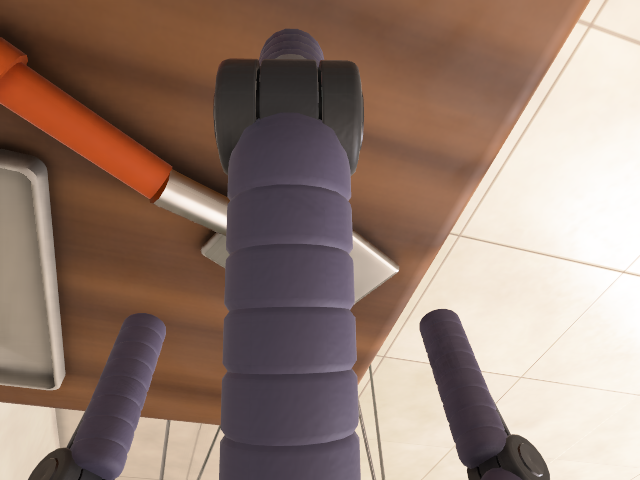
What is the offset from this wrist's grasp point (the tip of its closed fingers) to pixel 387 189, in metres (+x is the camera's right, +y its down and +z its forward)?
(0.039, -0.029, 0.071)

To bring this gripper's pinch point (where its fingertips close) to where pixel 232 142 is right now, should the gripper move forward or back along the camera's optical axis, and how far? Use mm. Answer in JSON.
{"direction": "back", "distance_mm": 85}

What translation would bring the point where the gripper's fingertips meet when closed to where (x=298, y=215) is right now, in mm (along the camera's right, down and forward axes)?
(6, -8, -90)

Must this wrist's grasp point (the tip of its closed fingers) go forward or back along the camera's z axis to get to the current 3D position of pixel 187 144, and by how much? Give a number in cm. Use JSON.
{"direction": "forward", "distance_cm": 5.2}

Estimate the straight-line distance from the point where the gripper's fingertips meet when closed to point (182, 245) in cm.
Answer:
10.5

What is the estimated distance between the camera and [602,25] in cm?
92.9

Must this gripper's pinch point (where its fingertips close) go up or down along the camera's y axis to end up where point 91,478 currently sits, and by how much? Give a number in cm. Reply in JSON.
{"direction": "down", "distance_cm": 5.3}

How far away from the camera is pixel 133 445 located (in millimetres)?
1927

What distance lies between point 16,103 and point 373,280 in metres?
0.17

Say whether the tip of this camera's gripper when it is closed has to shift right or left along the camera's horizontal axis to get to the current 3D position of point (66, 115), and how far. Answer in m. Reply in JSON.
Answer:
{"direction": "left", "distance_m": 0.081}

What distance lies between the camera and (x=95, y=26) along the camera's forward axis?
15.5 centimetres

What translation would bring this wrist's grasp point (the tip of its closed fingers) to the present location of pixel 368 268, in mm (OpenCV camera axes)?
(32, 9, 90)

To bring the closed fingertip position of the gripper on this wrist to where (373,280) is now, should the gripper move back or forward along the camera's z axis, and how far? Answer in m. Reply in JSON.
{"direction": "forward", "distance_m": 0.095}

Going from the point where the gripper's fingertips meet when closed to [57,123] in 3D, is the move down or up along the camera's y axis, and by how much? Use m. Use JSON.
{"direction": "up", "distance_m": 0.046}

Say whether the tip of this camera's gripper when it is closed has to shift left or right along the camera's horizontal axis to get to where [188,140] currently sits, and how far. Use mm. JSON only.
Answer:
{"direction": "left", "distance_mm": 47}

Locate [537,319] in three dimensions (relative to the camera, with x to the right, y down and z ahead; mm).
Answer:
(747, 273, 1521)

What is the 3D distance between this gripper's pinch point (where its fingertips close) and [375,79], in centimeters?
8.3

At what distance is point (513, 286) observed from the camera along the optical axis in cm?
141.2
